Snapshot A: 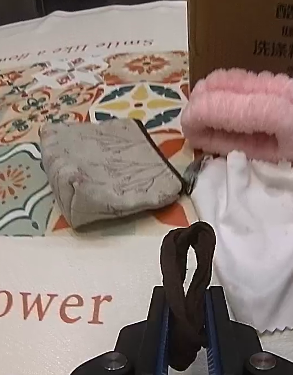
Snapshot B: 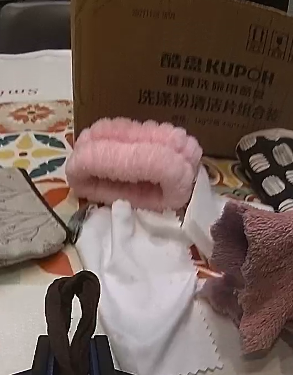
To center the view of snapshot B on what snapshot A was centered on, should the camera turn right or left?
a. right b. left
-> b
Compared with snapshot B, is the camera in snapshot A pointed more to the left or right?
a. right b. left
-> b
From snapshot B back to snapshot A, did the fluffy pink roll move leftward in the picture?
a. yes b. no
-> b
